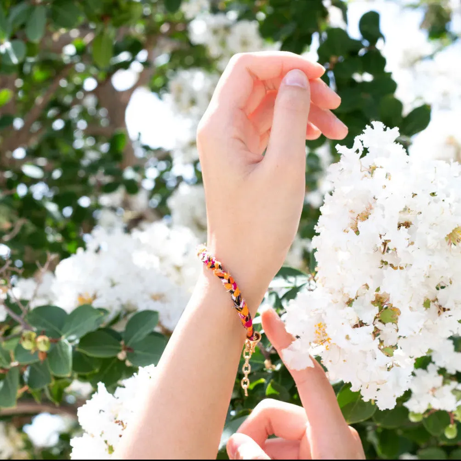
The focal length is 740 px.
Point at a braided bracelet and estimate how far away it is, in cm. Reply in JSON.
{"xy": [240, 308], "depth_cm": 46.9}
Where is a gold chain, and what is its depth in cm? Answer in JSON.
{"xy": [247, 358], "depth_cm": 51.6}
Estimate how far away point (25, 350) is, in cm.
67.9
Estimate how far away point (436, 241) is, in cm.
48.4
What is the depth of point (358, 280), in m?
0.480
